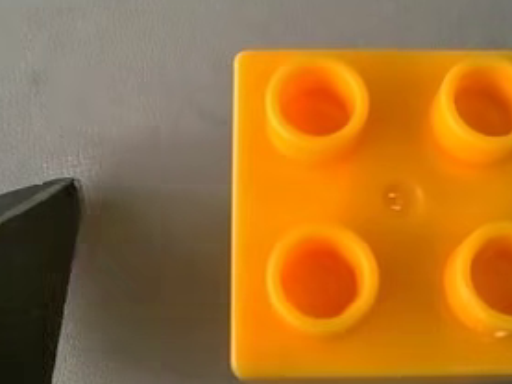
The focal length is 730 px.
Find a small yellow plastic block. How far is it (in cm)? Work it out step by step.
Location: (403, 252)
Edge pixels: (409, 52), (409, 377)
Apparent size = 377 − 52 = 325 px
Actual size ≈ 3.8 cm
Distance from the camera = focal length × actual size ÷ apparent size = 730 × 3.8 ÷ 325 = 8.5 cm
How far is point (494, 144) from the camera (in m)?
0.080
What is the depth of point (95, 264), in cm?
10.1
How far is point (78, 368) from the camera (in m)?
0.095
